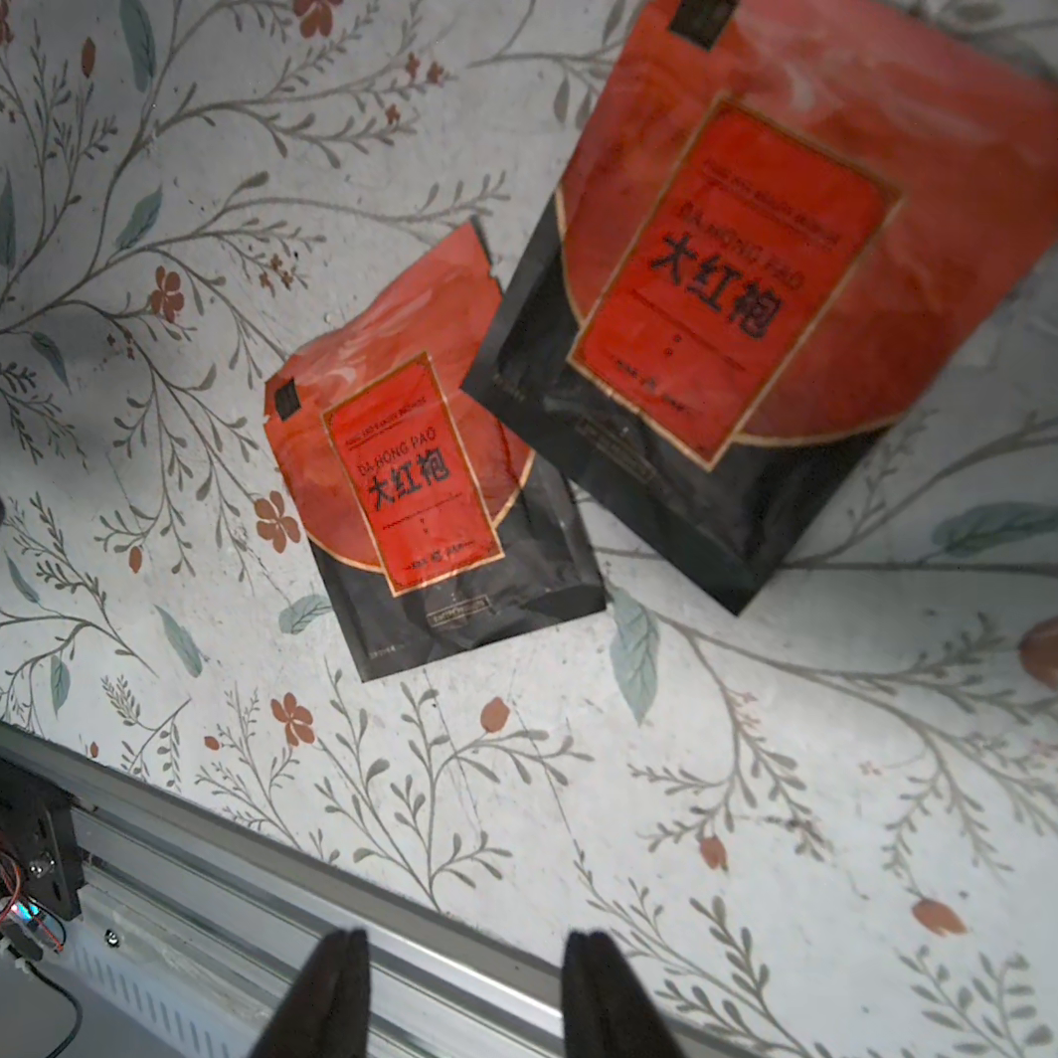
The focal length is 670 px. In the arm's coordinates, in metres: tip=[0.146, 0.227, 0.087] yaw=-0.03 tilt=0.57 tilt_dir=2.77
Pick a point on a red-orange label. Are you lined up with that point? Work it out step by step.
Red-orange label: at (762, 226)
Spot straight below the gripper: (647, 728)
Error right in the picture ≈ 0.015 m
Error up in the picture ≈ 0.100 m
Picture right, in the arm's axes = (cos(yaw), sin(yaw)) = (cos(-0.03), sin(-0.03)) = (1.000, -0.030)
Picture up, in the arm's axes = (-sin(yaw), cos(yaw)) = (0.030, 1.000)
Move = error right × picture right + error up × picture up = 0.015 × (1.000, -0.030) + 0.100 × (0.030, 1.000) = (0.018, 0.100) m
Goal = tip + move = (0.146, 0.227) + (0.018, 0.100) = (0.164, 0.327) m
Distance to move = √(0.018² + 0.100²) = 0.102 m
Lined up (within 0.02 m)? 0.102 ≥ 0.02, so no
